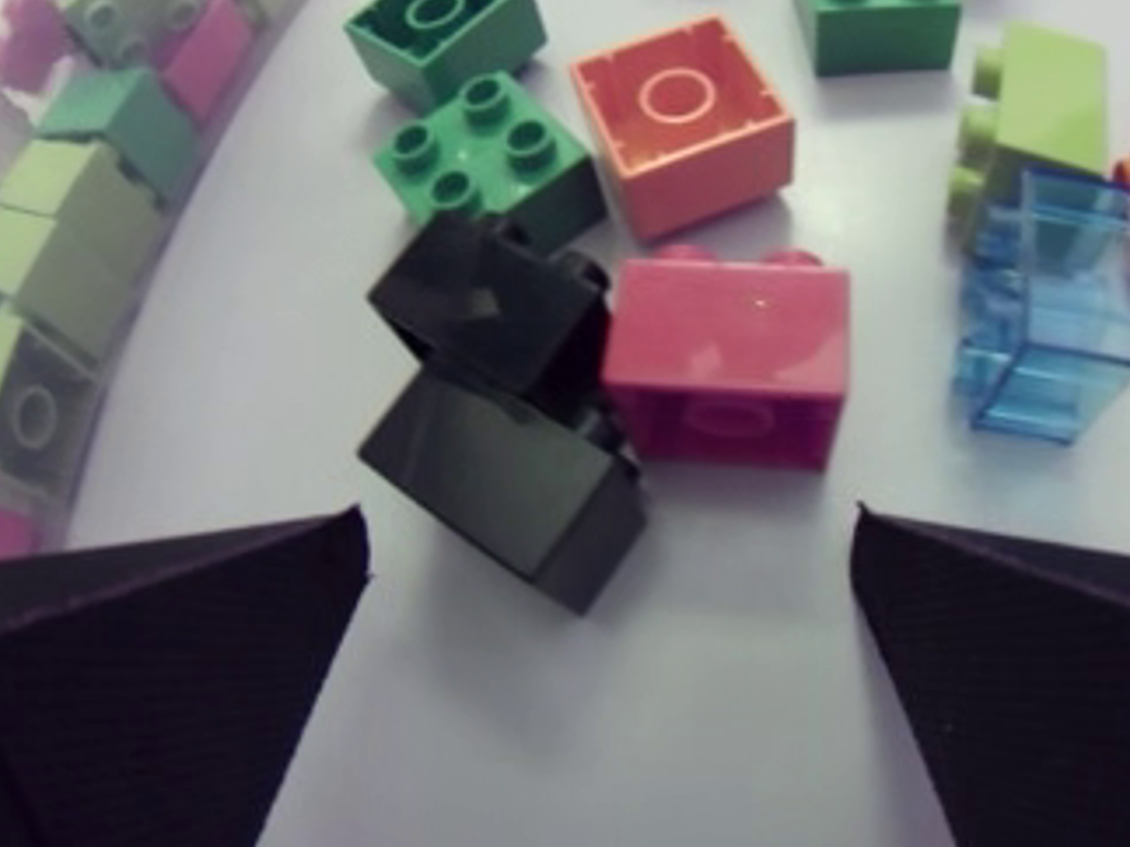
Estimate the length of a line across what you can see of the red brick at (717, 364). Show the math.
Physical span ≈ 3.1 cm
Edge pixels: (603, 364), (848, 364)
Apparent span = 848 − 603 = 245 px
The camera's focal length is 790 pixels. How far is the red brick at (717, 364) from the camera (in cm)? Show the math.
Distance from the camera = focal length × physical span / apparent span = 790 × 3.1 / 245 = 10.0 cm
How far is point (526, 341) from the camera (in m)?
0.10
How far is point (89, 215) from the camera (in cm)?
14.3
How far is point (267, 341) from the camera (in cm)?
15.4
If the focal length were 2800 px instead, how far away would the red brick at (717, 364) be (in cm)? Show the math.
Distance from the camera = focal length × physical span / apparent span = 2800 × 3.1 / 245 = 35.4 cm
